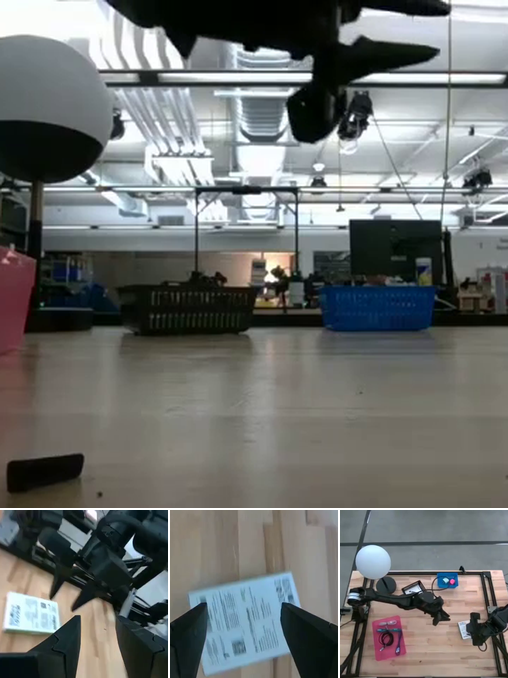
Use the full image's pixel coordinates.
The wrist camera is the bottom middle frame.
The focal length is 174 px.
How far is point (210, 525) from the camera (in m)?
0.205
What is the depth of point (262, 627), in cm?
18.2
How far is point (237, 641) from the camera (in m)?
0.178
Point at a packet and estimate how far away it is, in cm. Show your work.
Location: (245, 622)
Endpoints: (239, 581), (256, 661)
Span in the image = √((256 - 239)² + (661 - 581)²) = 82 px
Physical span ≈ 8.5 cm
Depth = focal length × physical span / span in the image = 174 × 8.5 / 82 = 18.0 cm
